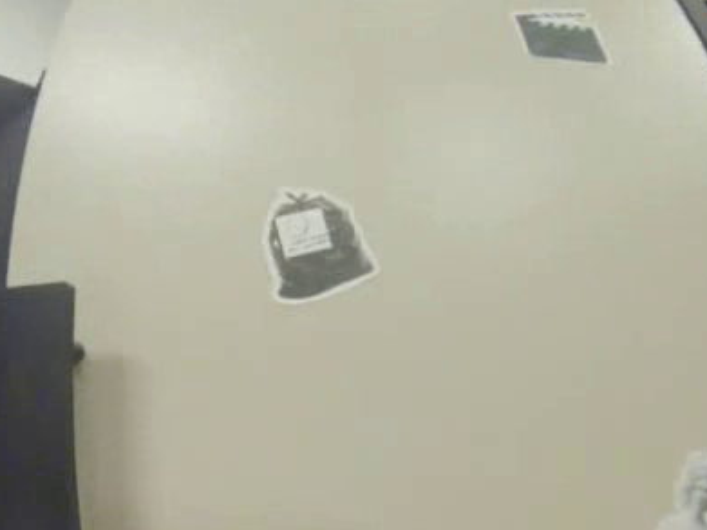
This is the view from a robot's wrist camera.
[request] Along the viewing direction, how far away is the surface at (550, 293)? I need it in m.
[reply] Looks like 0.238 metres.
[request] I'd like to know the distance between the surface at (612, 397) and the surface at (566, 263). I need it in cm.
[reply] Roughly 6.7 centimetres in a straight line.
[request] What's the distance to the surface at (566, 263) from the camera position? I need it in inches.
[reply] Roughly 9.5 inches from the viewpoint.
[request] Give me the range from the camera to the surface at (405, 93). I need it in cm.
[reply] That's 28.1 centimetres.
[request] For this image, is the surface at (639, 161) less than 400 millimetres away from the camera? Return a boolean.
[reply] True
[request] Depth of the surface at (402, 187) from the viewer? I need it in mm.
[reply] About 264 millimetres.
